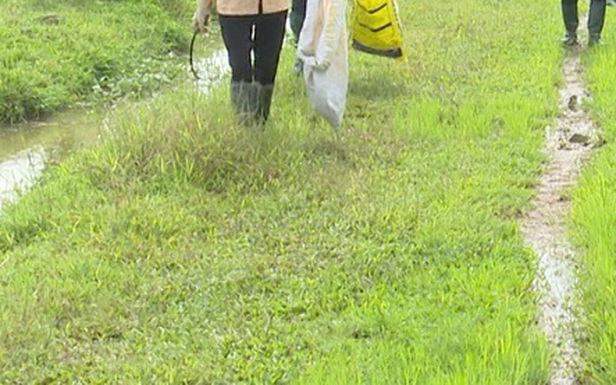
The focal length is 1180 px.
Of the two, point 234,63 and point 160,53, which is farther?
point 160,53

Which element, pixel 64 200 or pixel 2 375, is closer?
pixel 2 375

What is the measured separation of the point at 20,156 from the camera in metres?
7.32

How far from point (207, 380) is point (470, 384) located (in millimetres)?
797

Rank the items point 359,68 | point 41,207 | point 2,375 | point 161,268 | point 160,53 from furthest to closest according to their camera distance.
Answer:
point 160,53 → point 359,68 → point 41,207 → point 161,268 → point 2,375

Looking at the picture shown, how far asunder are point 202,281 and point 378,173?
4.77 feet

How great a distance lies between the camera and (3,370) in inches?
144

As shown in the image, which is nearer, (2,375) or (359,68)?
(2,375)

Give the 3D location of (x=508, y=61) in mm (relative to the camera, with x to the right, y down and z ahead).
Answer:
(1428, -937, 8337)

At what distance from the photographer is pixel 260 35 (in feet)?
20.7

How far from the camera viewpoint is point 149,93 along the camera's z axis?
28.6 feet

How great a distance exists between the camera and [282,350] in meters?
3.77

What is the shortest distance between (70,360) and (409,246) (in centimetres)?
142

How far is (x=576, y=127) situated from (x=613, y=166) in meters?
1.19

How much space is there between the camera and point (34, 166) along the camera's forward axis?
705 cm

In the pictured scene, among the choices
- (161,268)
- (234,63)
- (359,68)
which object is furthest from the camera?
(359,68)

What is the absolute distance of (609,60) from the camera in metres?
8.02

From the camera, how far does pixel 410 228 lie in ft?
15.7

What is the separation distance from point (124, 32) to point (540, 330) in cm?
674

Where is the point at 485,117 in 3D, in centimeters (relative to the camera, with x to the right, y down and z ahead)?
(100, -42, 659)

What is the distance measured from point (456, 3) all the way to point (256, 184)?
246 inches

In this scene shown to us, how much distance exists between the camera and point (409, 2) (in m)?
11.7

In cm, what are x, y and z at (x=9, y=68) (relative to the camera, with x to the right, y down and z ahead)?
(-201, -84, 837)
